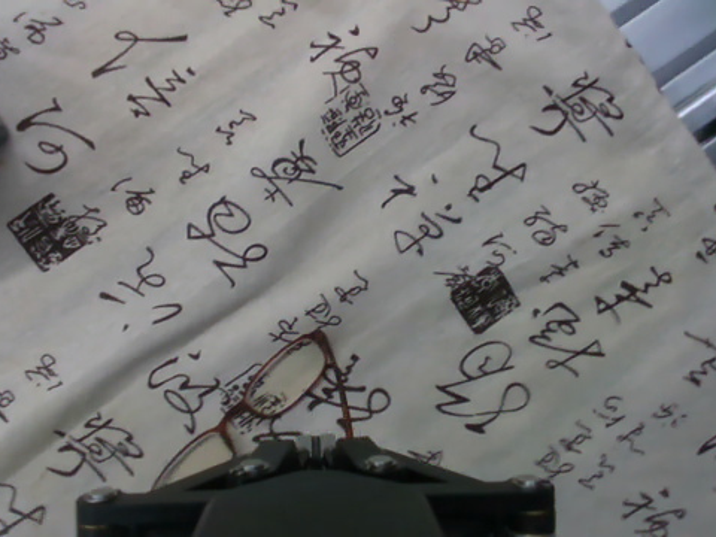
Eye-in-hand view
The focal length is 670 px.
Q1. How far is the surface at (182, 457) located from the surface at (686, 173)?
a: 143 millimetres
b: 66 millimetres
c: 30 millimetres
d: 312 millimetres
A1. d

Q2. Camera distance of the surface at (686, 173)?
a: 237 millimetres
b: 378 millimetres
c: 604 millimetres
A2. b

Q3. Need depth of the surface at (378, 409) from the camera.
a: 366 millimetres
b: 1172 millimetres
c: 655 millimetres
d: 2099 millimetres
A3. a

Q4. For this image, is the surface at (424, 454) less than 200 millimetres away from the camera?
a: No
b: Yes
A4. a

